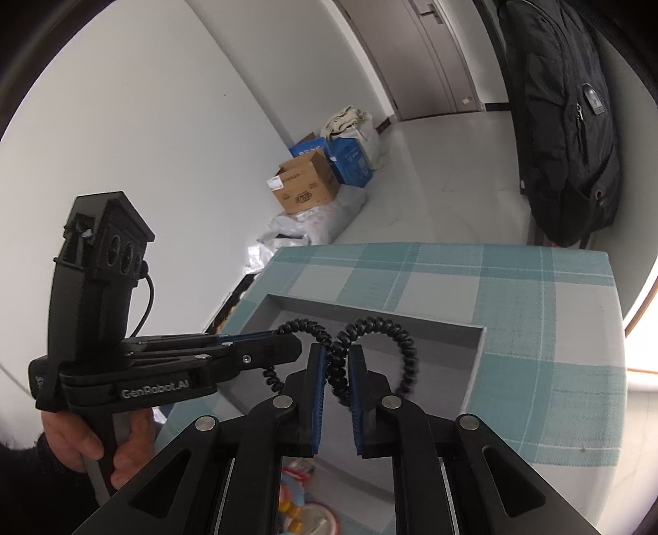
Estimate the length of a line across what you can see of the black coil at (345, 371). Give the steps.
Actual size ≈ 3.9 cm
Edge pixels: (344, 327), (347, 406)
Size in the image = sqrt((347 - 344)^2 + (406 - 327)^2) = 79 px
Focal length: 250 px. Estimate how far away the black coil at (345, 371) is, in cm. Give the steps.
Depth = focal length * actual size / size in the image = 250 * 3.9 / 79 = 12.3 cm
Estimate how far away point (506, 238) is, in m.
0.716
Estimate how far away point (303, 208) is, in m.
1.169
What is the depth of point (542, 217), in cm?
32.2
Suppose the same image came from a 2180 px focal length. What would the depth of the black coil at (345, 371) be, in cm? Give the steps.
Depth = focal length * actual size / size in the image = 2180 * 3.9 / 79 = 107.6 cm
